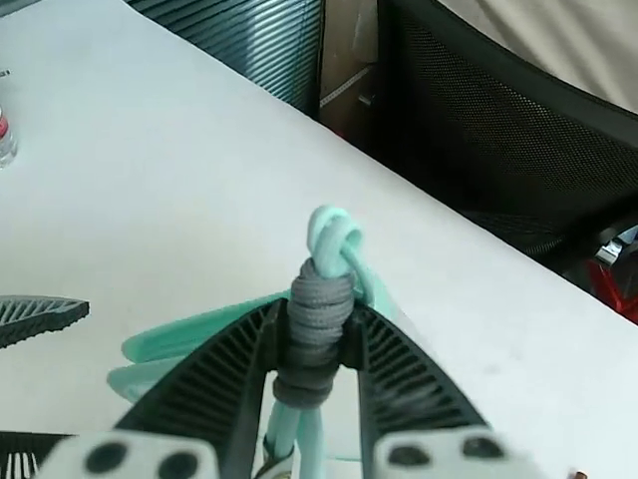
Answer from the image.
From the camera, how far is pixel column 89, row 322?
(a) 702 mm (b) 397 mm
Answer: b
need distance pixel column 194, row 371 to pixel column 586, row 404
(a) 456 mm (b) 709 mm
Answer: a
How much distance lies between pixel column 132, row 164 and pixel column 115, row 339, point to point?
(a) 409 mm (b) 822 mm (c) 203 mm (d) 101 mm
Answer: c
Camera distance of pixel column 132, row 164?
(a) 782 mm (b) 503 mm
Answer: b
Check whether pixel column 586, row 404 lies at a greater depth than pixel column 194, row 371.
(a) No (b) Yes
Answer: b
Pixel column 155, row 222 from pixel column 89, row 322, distance?
(a) 262 mm (b) 175 mm (c) 118 mm (d) 390 mm
Answer: c
